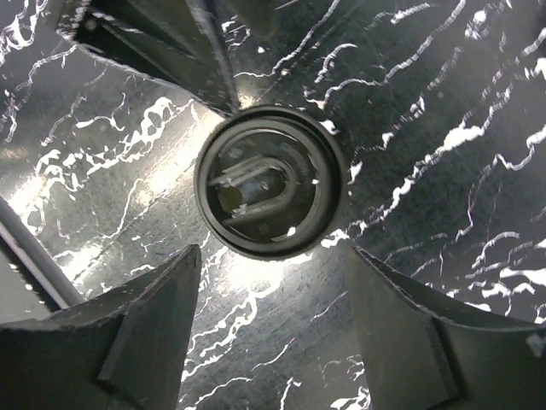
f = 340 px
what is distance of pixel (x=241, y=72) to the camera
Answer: 0.277 m
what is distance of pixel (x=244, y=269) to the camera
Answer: 0.298 m
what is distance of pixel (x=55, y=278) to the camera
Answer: 0.342 m
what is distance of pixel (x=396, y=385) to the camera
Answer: 0.087 m
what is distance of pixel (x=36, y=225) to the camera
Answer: 0.338 m
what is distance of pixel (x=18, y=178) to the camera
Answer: 0.336 m
